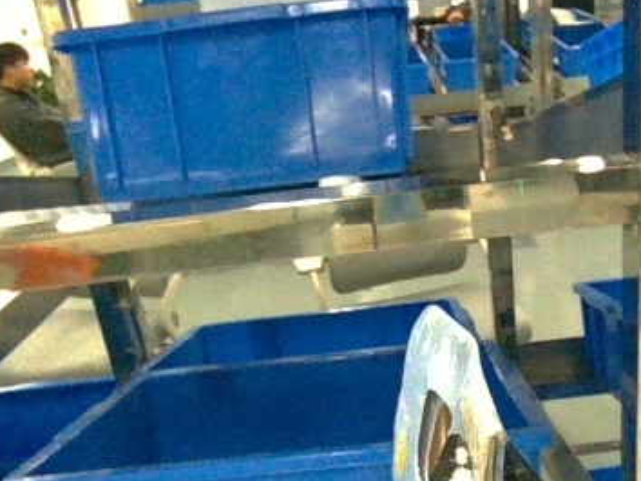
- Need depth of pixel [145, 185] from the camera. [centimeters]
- 77.6 centimeters
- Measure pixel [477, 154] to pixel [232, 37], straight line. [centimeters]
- 47.0 centimeters
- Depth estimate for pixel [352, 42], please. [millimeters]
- 750 millimeters
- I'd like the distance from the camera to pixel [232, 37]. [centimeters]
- 74.8 centimeters
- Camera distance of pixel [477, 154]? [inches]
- 42.8 inches
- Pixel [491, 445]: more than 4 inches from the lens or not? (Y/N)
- N
